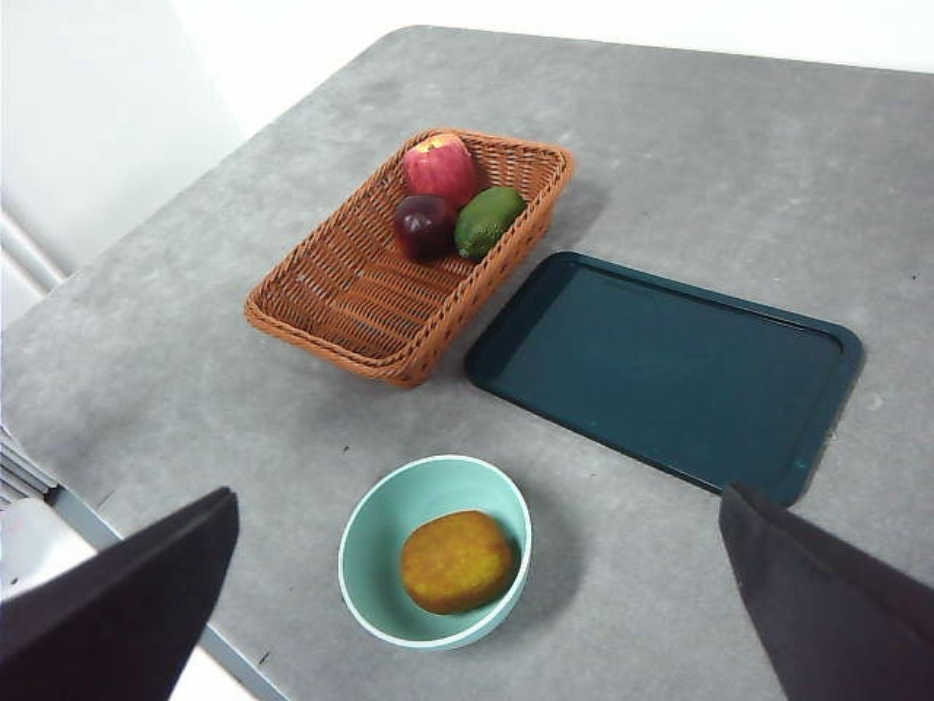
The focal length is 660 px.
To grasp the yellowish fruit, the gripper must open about 68 mm.
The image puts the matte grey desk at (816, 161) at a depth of 610 mm.
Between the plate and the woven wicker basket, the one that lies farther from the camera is the woven wicker basket.
